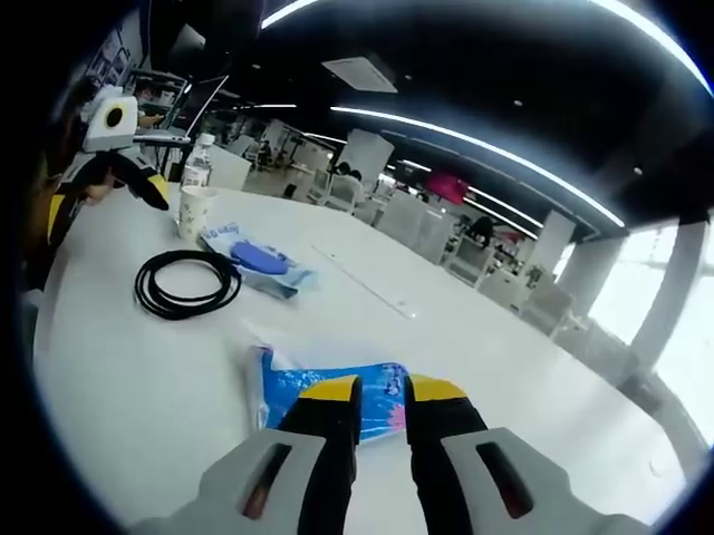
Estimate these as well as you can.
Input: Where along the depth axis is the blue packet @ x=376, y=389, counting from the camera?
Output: 6.6in
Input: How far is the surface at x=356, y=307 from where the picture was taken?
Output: 15.5in
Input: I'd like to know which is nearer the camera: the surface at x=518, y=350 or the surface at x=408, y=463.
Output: the surface at x=408, y=463
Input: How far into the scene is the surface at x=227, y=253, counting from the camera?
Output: 12.7in
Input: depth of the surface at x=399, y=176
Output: 150.2in
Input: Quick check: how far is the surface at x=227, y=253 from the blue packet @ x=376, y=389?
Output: 12.3in
